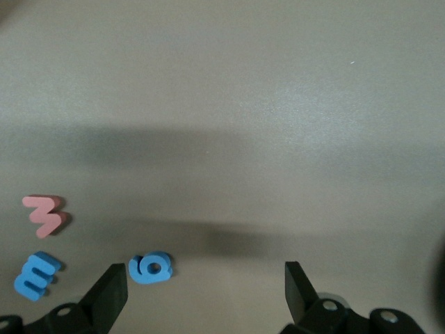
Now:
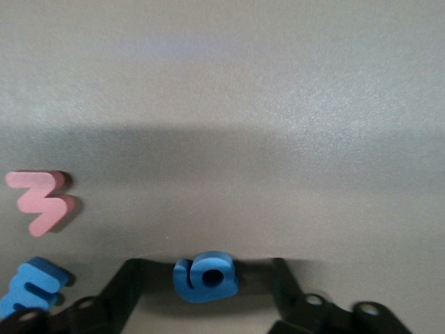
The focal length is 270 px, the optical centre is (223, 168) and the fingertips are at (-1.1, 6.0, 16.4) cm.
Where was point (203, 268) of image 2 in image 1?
[148, 262]
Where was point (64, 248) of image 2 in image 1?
[59, 245]
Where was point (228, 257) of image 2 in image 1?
[166, 255]
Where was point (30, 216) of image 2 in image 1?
[37, 225]
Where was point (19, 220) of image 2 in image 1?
[30, 227]
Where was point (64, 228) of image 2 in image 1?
[59, 233]
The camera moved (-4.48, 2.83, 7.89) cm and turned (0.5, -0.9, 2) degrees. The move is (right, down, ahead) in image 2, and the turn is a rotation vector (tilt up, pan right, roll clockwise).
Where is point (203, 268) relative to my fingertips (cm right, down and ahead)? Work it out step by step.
Same point in image 1: (148, 262)
Lens distortion: small
Corrected for the turn = (148, 262) rotated by (-0.5, 0.9, -2) degrees = (156, 267)
Parallax in x = 156 - 203 = -47 px
Pixels from centre = 156 - 223 = -67 px
Depth = (focal length * move right - pixels from centre * move ahead) / parallax = (270 * (-4.48) - (-67) * 7.89) / (-47) = (-1209.6 - (-528.63)) / (-47) = -680.97 / (-47) = 14.5 cm
Right of the camera = (x - centre x) * depth / focal length = (203 - 223) * 14.5 / 270 = -1.1 cm
Down from the camera = (y - centre y) * depth / focal length = (268 - 168) * 14.5 / 270 = 5.4 cm
From the fingertips = (right, down, depth) - fingertips = (-1.1, 5.4, 14.5) - (-1.1, 6.0, 16.4) = (0.0, -0.6, -1.9) cm
Between the fingers? yes
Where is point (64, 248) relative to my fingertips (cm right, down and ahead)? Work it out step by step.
Same point in image 1: (59, 245)
Lens distortion: small
Corrected for the turn = (59, 245) rotated by (-0.5, 0.9, -2) degrees = (67, 252)
Parallax in y = 252 - 248 = 4 px, too small to triangulate
Depth ≈ 14.7 cm
Right of the camera ≈ -8.8 cm
Down from the camera ≈ 4.4 cm
From the fingertips = (right, down, depth) - fingertips = (-8.8, 4.4, 14.7) - (-1.1, 6.0, 16.4) = (-7.7, -1.6, -1.7) cm
Between the fingers? no
